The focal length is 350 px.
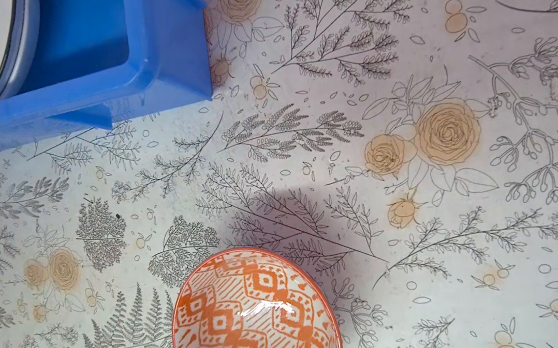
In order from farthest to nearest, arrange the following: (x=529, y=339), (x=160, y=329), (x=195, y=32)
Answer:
(x=160, y=329)
(x=195, y=32)
(x=529, y=339)

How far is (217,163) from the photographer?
288 mm

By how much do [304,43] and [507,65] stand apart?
13.3 cm

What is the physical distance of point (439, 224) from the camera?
0.759 ft

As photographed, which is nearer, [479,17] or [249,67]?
[479,17]

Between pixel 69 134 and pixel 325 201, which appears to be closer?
pixel 325 201

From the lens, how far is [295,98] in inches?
10.53

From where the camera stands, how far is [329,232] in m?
0.26

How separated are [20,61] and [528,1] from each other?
0.37 metres

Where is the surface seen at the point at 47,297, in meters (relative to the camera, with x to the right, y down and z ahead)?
(-0.236, 0.119, 0.349)

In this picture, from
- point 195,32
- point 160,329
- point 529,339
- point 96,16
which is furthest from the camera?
point 96,16

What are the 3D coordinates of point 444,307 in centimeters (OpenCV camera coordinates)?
(11.3, 8.6, 22.8)

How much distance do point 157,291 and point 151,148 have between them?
4.69 inches

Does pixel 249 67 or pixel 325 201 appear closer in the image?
pixel 325 201

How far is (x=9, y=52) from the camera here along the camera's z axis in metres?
0.29

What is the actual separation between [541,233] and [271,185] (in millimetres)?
182

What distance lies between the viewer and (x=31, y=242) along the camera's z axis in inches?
14.07

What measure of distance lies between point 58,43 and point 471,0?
13.49 inches

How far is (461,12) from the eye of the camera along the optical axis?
9.15 inches

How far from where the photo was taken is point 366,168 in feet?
0.81

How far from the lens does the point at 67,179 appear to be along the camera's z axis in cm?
34.1

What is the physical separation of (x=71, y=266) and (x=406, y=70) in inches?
13.40

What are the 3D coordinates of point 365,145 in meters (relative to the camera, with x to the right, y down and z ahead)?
(0.061, -0.018, 0.249)
